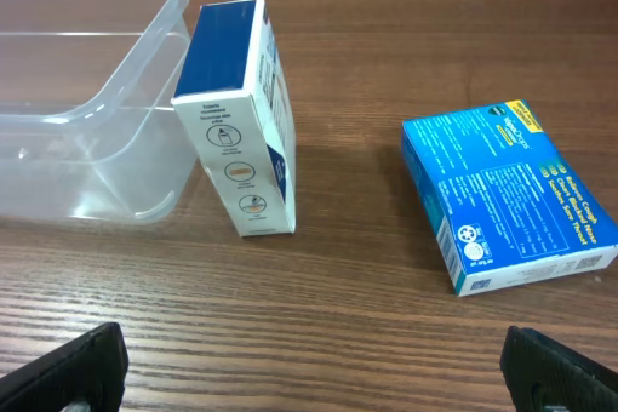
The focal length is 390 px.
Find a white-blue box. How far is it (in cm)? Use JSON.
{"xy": [239, 116], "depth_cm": 16.6}
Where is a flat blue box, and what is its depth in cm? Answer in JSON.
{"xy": [510, 199], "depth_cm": 20.6}
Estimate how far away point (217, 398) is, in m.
0.19
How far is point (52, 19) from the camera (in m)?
0.27
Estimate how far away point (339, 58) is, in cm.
34.8
